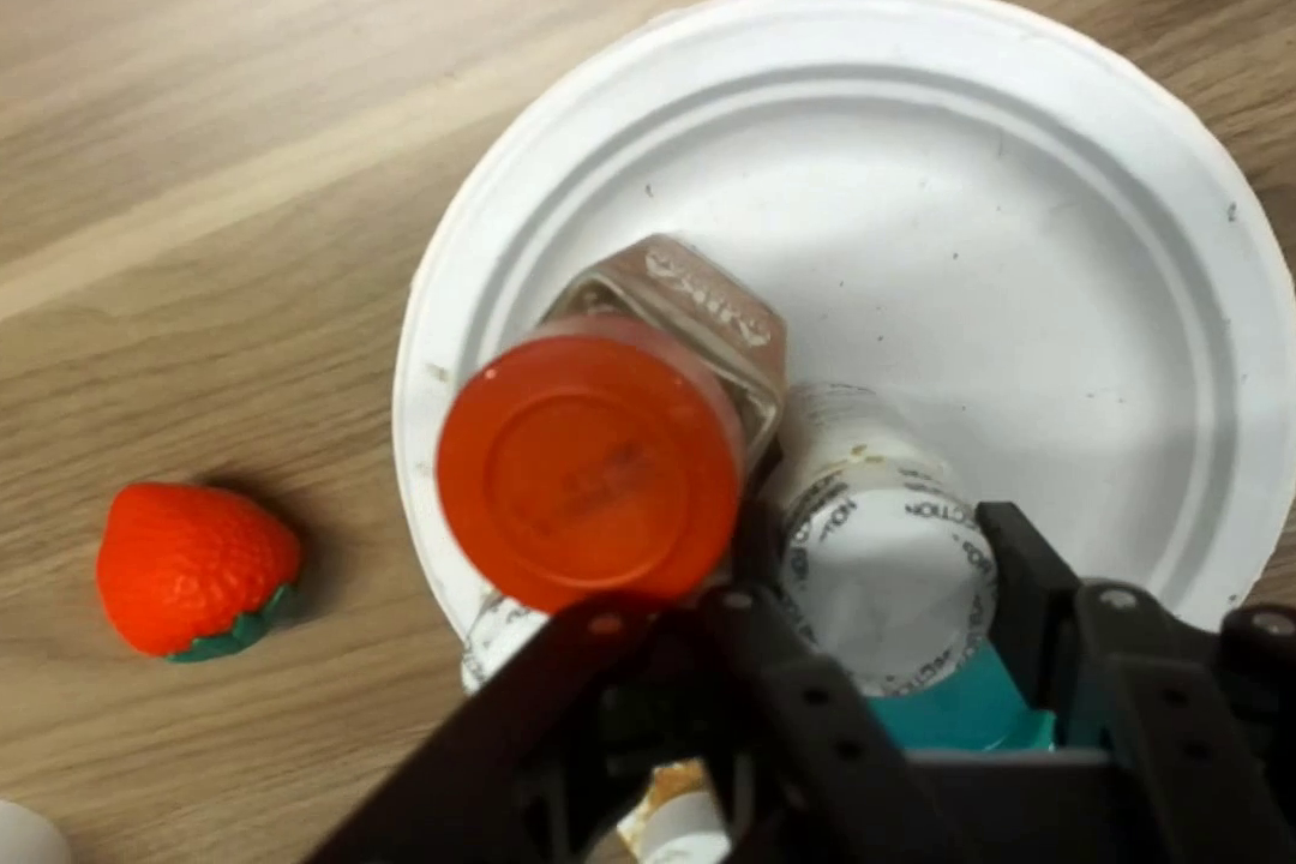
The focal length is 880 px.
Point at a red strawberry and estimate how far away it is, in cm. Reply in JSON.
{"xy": [191, 563], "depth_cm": 21.3}
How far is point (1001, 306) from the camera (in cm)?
21.7
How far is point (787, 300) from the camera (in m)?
0.220
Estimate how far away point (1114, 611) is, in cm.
12.2
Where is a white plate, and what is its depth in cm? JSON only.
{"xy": [1241, 311], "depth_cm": 19.6}
